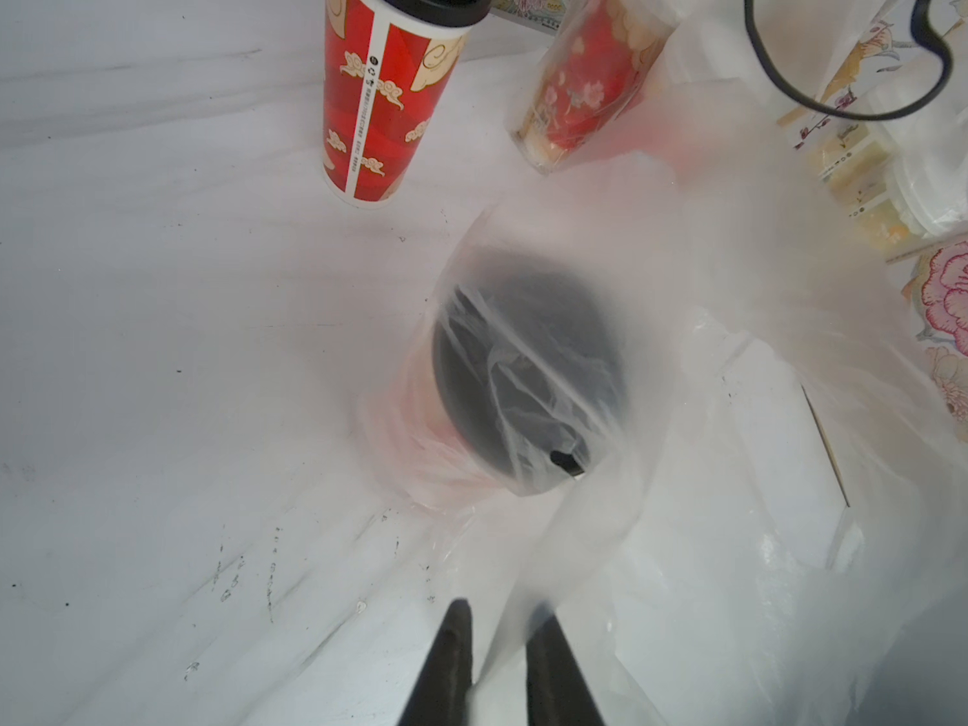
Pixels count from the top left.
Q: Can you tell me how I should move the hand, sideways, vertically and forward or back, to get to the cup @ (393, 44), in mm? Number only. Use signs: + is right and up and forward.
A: -55, +130, +207
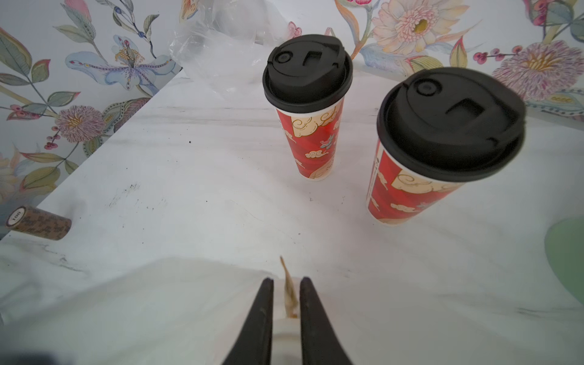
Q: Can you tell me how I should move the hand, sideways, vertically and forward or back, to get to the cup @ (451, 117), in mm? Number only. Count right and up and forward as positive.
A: +109, +59, +76
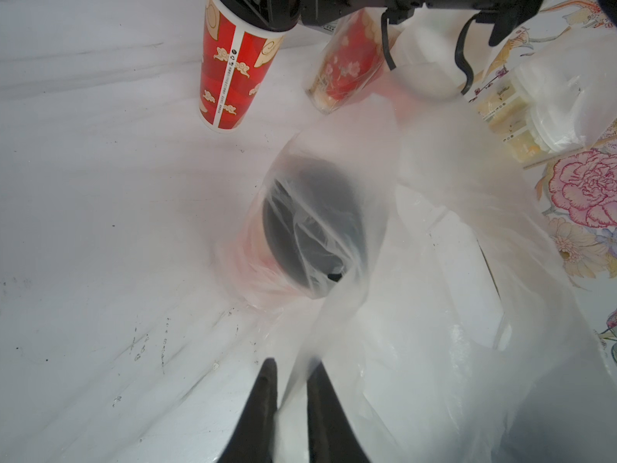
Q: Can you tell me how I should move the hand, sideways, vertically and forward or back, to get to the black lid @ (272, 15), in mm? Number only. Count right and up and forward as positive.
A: -16, +133, +185
